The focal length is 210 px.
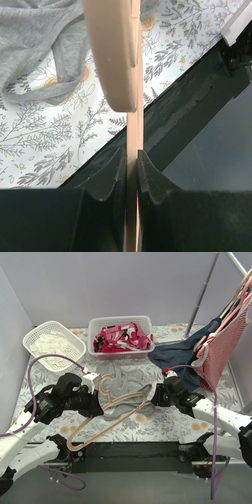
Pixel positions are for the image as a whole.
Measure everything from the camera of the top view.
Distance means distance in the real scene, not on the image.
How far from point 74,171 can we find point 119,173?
25.4 centimetres

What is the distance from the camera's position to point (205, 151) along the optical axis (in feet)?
1.489

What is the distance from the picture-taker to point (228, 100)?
1.503 ft

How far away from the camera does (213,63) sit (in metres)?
0.425

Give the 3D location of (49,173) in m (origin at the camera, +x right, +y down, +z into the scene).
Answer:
(-0.116, 0.072, 0.317)

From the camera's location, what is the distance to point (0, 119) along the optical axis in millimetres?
279

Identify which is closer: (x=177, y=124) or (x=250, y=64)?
(x=177, y=124)

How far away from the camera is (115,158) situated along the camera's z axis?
0.119m

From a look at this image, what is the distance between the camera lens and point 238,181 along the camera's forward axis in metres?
0.522

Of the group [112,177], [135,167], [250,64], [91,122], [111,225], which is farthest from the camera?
[250,64]

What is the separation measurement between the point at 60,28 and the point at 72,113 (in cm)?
11.8

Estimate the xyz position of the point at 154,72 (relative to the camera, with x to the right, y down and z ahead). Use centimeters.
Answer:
(5.0, -9.5, 36.6)

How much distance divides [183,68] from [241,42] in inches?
6.30

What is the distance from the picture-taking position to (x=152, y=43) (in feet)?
1.170

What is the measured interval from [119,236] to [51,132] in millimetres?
248

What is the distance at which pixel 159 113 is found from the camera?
38.6 centimetres

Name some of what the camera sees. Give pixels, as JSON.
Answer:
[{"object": "hanger", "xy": [113, 52]}]

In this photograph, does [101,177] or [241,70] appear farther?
[241,70]
